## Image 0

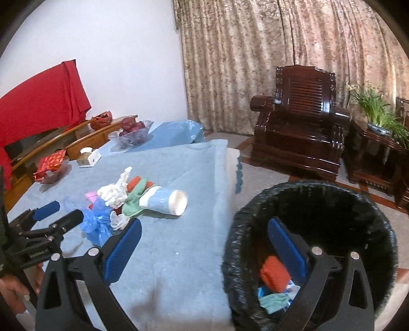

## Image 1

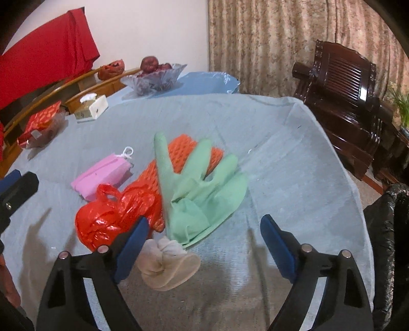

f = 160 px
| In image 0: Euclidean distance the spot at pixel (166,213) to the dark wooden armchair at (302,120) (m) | 1.661 |
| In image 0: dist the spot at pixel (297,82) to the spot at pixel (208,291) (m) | 1.873 |
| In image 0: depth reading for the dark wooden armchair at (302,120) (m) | 1.355 |
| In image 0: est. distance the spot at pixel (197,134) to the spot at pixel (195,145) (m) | 0.539 |
